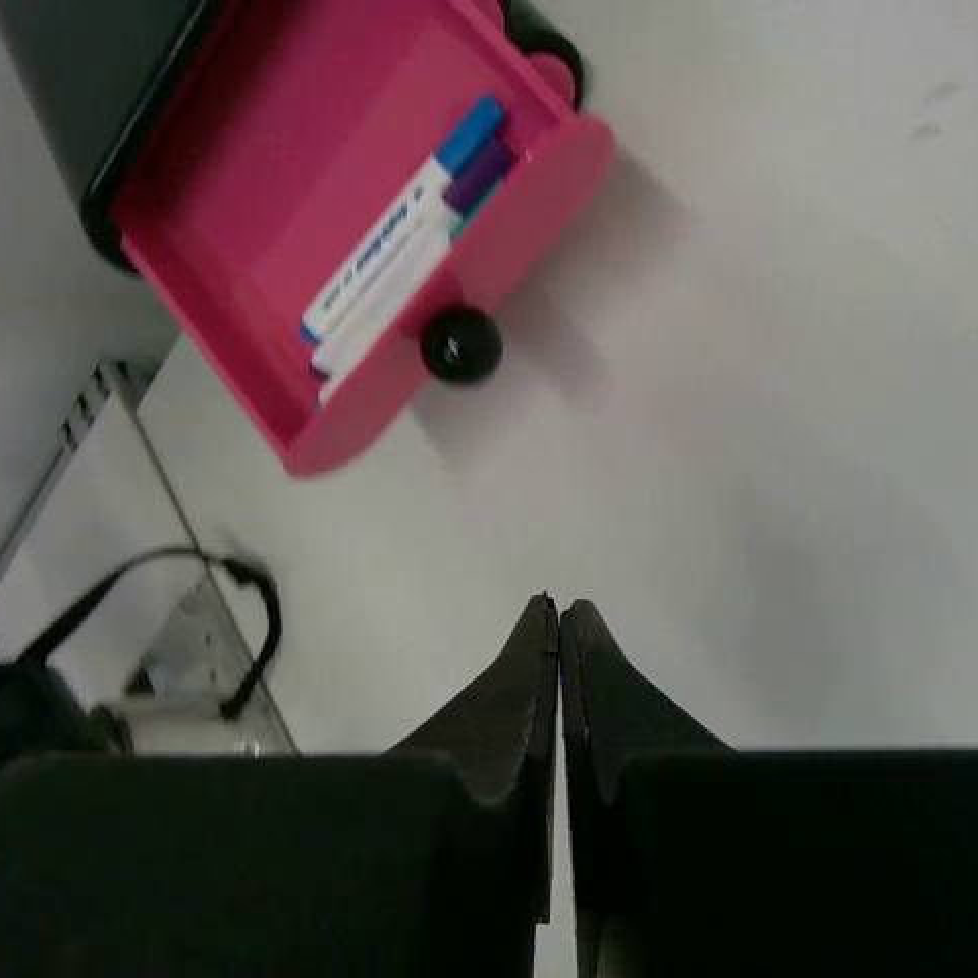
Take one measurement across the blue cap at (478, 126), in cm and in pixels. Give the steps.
Actual size ≈ 3.0 cm
Endpoints: (445, 167), (498, 102)
Size in the image = √((498 - 445)² + (167 - 102)²) = 84 px
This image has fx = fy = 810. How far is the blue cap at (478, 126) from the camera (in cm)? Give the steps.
Distance from the camera = focal length · actual size / size in the image = 810 · 3.0 / 84 = 28.9 cm
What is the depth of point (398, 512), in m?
0.460
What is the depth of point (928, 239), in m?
0.317
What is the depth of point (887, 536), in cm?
31.4
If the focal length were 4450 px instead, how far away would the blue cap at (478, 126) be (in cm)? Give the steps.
Distance from the camera = focal length · actual size / size in the image = 4450 · 3.0 / 84 = 158.9 cm
